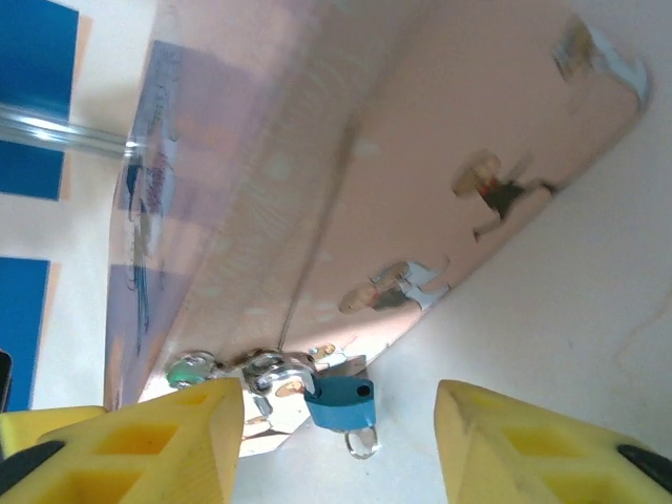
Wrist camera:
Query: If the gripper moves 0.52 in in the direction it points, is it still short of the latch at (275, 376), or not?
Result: Yes.
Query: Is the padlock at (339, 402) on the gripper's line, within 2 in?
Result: Yes.
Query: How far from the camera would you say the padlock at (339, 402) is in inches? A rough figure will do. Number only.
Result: 5
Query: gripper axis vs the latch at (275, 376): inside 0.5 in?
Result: No.
